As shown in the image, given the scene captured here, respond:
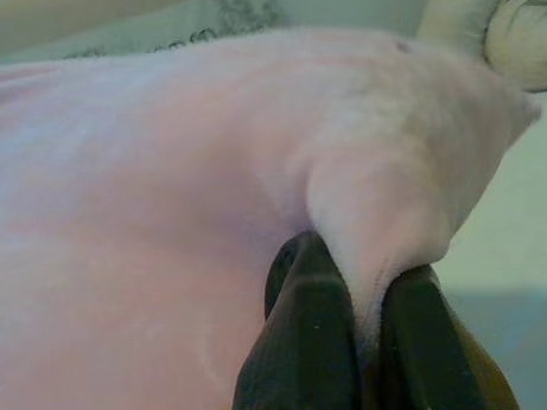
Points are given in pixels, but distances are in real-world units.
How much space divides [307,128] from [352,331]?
0.053 m

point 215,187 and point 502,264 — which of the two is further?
point 502,264

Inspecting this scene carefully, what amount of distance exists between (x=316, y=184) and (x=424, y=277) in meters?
0.027

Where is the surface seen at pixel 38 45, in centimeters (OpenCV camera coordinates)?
(-42.3, -28.8, 91.6)

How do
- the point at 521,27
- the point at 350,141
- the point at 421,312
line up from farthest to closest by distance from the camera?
the point at 521,27 → the point at 350,141 → the point at 421,312

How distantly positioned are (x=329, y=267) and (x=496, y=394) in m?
0.028

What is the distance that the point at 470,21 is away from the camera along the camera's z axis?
0.880 m

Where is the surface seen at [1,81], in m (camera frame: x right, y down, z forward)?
(-0.097, -0.044, 0.182)

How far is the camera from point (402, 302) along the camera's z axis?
0.065 meters

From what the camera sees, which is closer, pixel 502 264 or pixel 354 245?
pixel 354 245

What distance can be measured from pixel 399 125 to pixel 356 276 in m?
0.041

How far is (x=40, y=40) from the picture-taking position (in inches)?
36.15

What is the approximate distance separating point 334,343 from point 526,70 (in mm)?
921

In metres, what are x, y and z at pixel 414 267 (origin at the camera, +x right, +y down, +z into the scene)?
(0.022, 0.010, 0.072)

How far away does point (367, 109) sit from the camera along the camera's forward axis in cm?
10.3

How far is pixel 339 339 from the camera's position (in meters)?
0.061

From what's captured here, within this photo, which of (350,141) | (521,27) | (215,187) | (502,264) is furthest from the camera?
(521,27)

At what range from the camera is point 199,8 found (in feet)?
3.738

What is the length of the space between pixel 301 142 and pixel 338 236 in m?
0.031

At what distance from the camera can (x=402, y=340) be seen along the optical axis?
2.38 inches

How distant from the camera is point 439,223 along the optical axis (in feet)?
0.251

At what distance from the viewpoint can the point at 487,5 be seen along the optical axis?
0.862m
